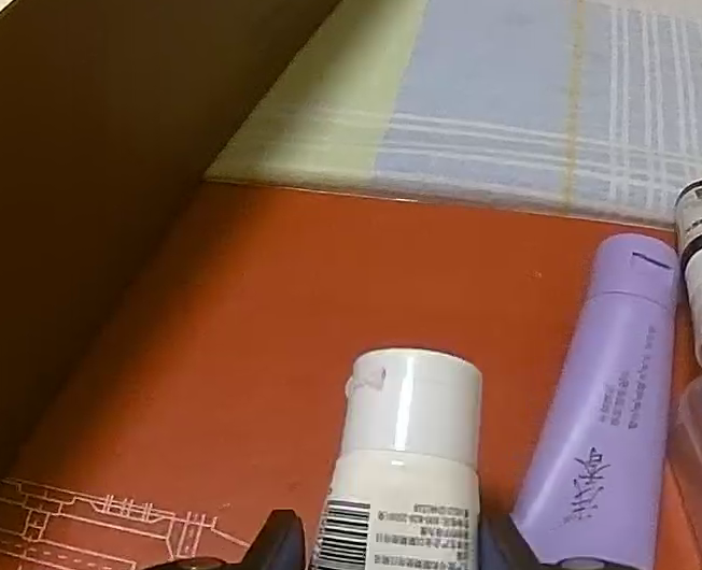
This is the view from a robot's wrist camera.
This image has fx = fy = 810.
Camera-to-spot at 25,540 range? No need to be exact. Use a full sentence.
Relative to the camera, the spot at 25,540 sits at a depth of 9 in.
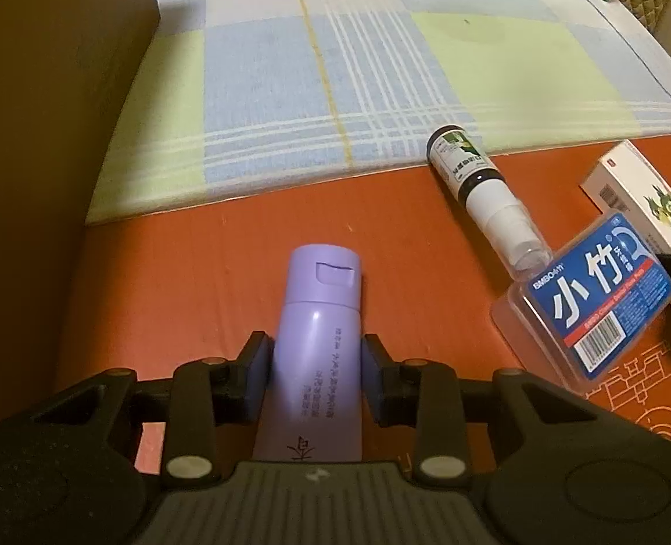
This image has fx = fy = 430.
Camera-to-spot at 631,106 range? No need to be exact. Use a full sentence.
Relative to the camera, the spot at 631,106 sits at a depth of 10 in.
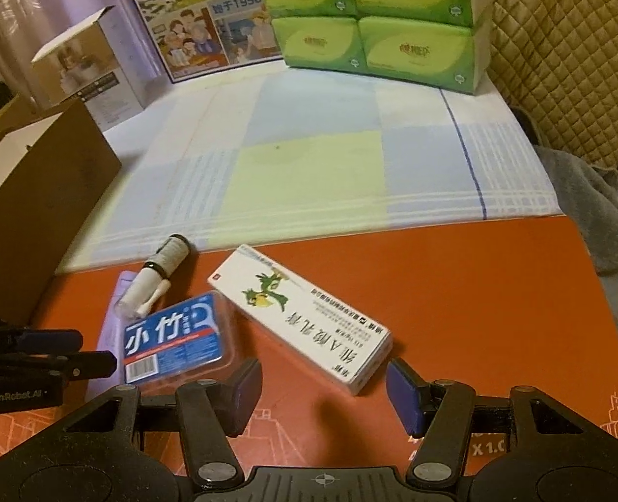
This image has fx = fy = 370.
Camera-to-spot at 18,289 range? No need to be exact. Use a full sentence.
Relative to the camera, the spot at 18,289 sits at a depth of 12 in.
